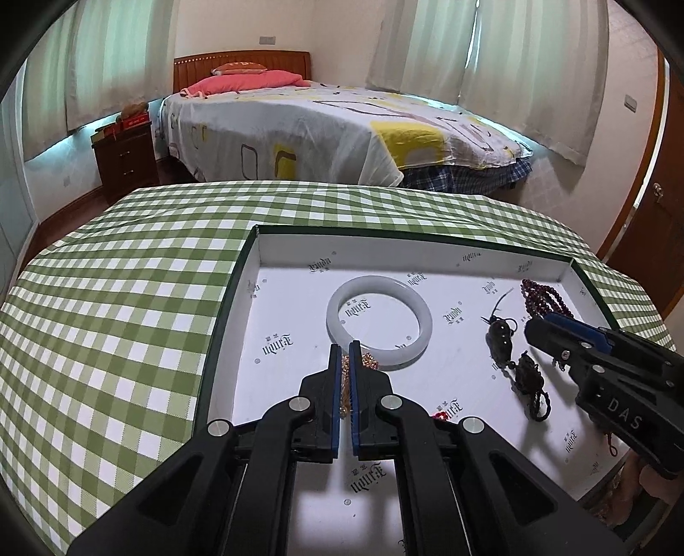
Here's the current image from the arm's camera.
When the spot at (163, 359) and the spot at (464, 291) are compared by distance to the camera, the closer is the spot at (163, 359).
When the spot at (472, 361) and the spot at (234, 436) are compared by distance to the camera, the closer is the spot at (234, 436).
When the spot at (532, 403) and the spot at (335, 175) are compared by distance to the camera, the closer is the spot at (532, 403).
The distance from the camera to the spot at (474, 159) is 25.1 inches.
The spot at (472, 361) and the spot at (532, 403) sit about 2.2 inches from each other.
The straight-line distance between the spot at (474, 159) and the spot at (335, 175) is 18.7 inches.
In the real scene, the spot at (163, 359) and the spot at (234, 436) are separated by 4.2 inches, point to point.
